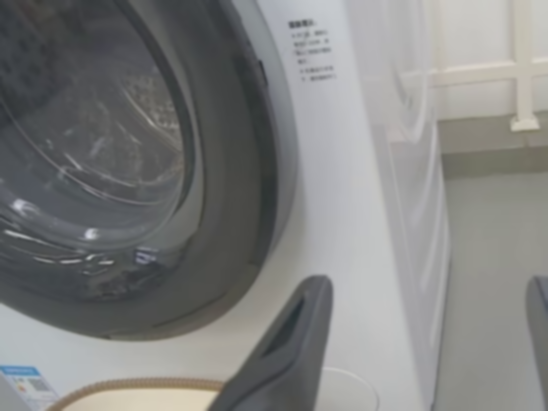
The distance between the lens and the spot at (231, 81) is 370 millimetres.
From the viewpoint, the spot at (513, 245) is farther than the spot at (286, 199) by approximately 435 millimetres.
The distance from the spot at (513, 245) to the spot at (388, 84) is 567 millimetres.
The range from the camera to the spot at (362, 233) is 445 millimetres.
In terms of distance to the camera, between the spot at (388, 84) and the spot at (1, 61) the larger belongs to the spot at (1, 61).
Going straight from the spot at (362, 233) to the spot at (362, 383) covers 205 millimetres.
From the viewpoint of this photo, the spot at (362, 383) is 548 millimetres away.
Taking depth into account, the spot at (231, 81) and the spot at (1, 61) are 290 millimetres apart.
